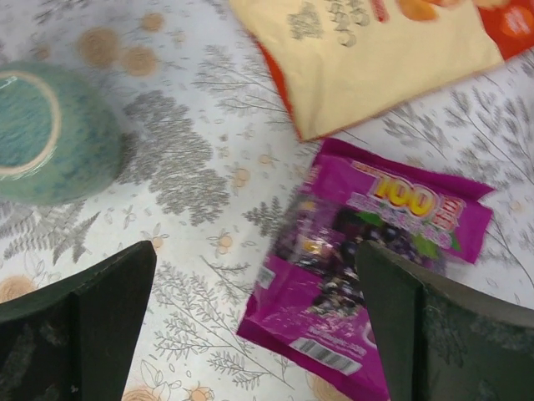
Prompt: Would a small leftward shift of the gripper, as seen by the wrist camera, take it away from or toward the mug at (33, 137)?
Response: Toward.

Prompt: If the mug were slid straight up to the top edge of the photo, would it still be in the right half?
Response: No.

